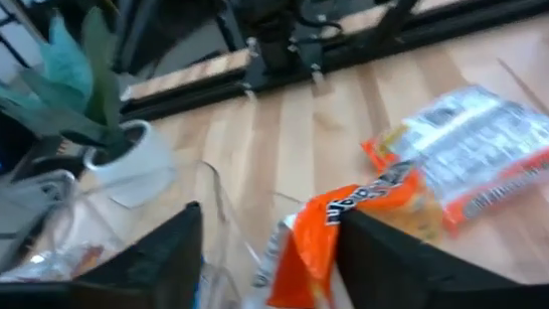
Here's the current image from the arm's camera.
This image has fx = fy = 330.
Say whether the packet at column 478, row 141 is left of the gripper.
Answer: no
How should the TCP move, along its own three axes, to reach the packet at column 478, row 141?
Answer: right: 19.0 cm / down: 2.1 cm / forward: 16.2 cm
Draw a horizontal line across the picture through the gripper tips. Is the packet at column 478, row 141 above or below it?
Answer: above
